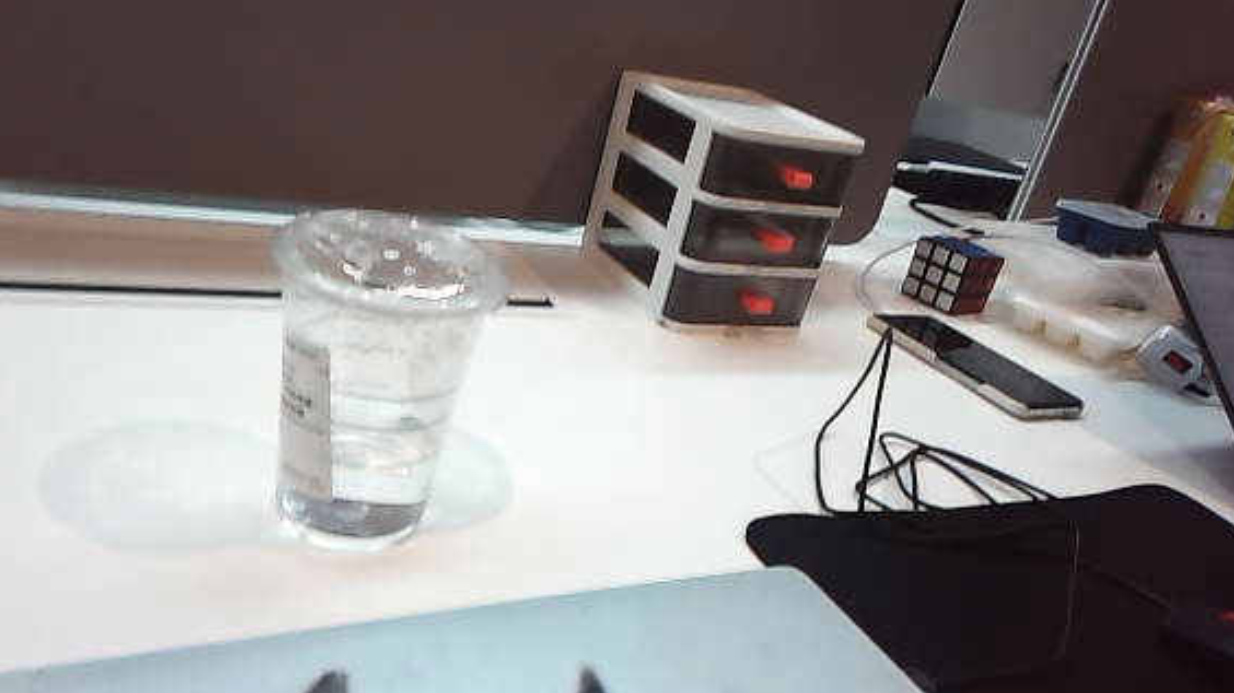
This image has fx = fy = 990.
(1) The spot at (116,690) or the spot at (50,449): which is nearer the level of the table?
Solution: It's the spot at (50,449).
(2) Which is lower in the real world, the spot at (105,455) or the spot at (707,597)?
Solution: It's the spot at (105,455).
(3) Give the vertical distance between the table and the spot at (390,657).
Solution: It's 0.9 inches up.
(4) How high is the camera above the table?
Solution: It's 10.3 inches up.
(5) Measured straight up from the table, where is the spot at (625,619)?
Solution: It's 0.9 inches up.
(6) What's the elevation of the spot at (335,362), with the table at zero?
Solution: It's 3.5 inches up.
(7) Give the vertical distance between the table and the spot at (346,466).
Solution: It's 1.7 inches up.
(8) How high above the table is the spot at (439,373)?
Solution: Its height is 3.5 inches.
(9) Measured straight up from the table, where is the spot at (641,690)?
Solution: Its height is 0.9 inches.
